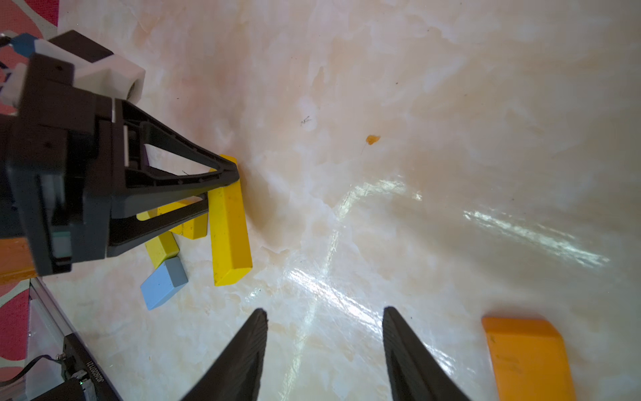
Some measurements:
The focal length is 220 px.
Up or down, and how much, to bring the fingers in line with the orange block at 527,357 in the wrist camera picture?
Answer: Down by 21mm
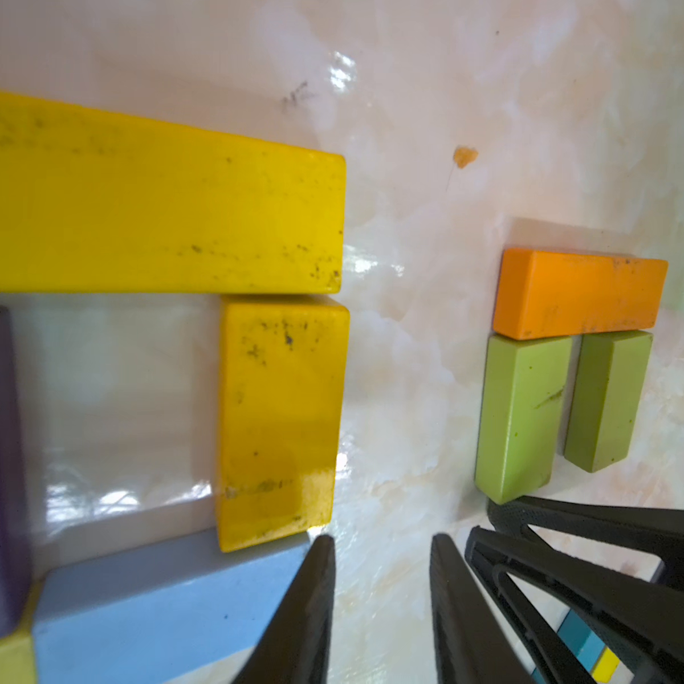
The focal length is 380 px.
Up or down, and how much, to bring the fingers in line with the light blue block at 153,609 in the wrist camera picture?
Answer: Down by 6mm
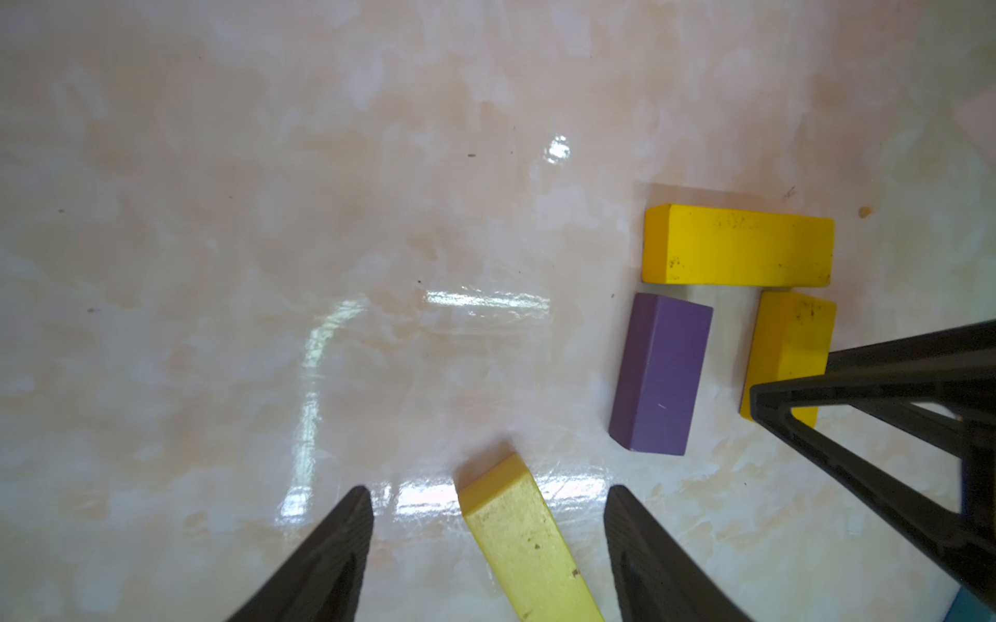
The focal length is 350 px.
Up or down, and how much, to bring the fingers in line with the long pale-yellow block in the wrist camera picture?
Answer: Down by 44mm
